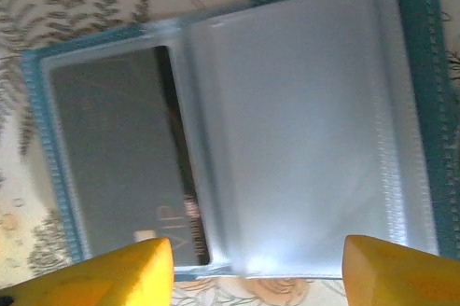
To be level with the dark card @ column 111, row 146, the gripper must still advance 5.7 cm.
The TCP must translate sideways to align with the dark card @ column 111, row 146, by 5.7 cm left.
